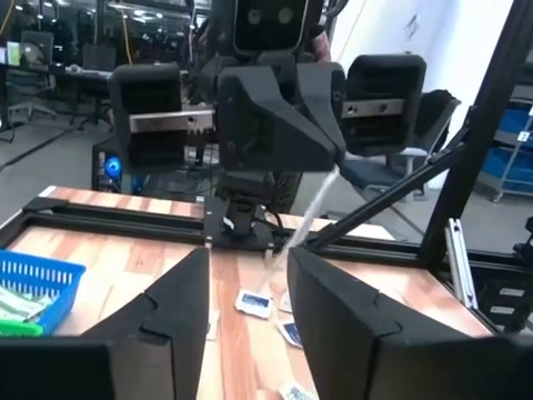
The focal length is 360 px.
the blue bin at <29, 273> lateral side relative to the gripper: left
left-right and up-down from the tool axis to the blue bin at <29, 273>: 0.24 m left and 0.17 m down
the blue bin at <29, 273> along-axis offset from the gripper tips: 0.28 m
